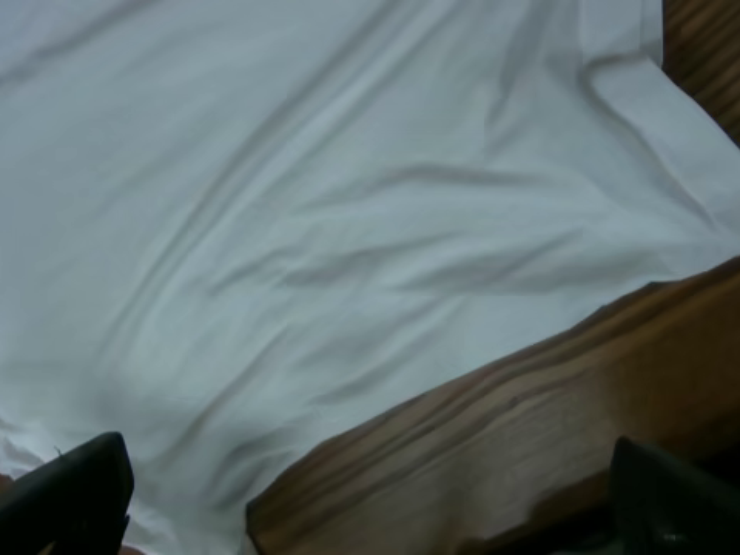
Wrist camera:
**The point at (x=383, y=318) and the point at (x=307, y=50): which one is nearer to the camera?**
point at (x=307, y=50)

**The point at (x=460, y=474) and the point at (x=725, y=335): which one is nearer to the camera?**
point at (x=725, y=335)

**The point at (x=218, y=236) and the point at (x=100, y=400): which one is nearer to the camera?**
point at (x=218, y=236)

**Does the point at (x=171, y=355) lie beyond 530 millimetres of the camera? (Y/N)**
N

